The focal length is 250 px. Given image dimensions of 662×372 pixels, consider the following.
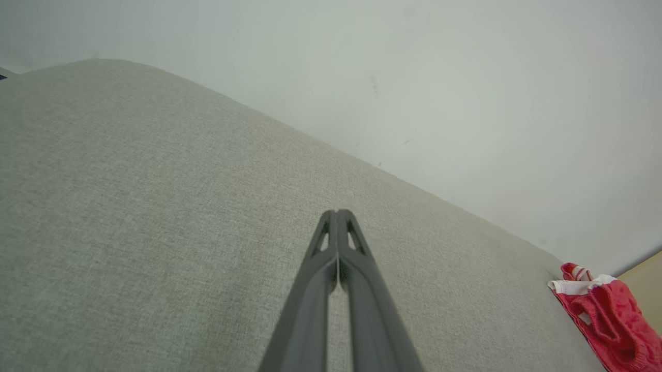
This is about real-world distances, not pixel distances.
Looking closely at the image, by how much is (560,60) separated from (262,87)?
26.82 inches

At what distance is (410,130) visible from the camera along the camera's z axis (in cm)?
65.0

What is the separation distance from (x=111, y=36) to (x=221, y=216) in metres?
0.622

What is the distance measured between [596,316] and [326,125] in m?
0.587

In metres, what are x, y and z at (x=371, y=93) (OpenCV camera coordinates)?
(0.102, -0.200, 0.595)

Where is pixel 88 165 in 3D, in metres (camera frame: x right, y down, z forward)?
(-0.176, -0.010, 0.182)

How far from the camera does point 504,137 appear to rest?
66.2cm

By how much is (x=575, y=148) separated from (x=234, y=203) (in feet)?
2.970

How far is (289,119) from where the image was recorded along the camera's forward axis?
0.631m

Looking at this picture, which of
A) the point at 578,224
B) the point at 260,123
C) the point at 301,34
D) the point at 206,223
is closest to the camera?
the point at 206,223

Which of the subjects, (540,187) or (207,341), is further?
(540,187)

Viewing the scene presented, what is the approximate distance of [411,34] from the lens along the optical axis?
0.523 metres

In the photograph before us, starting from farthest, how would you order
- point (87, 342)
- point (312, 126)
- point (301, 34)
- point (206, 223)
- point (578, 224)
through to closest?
1. point (578, 224)
2. point (312, 126)
3. point (301, 34)
4. point (206, 223)
5. point (87, 342)

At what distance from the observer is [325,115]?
0.626 metres

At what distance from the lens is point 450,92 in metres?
0.595

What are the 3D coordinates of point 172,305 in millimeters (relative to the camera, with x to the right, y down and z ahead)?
(-87, 72, 140)

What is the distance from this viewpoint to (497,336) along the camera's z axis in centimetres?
23.2

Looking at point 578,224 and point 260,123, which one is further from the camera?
point 578,224

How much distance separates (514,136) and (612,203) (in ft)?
1.696

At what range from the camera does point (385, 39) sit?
1.734 ft

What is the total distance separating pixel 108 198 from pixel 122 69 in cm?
22.6

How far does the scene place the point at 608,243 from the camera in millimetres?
918

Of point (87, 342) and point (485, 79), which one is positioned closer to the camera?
point (87, 342)
